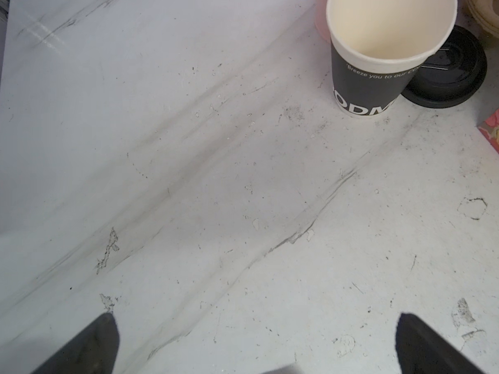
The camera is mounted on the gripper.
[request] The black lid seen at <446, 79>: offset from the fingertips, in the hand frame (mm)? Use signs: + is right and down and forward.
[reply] (188, -42, 219)
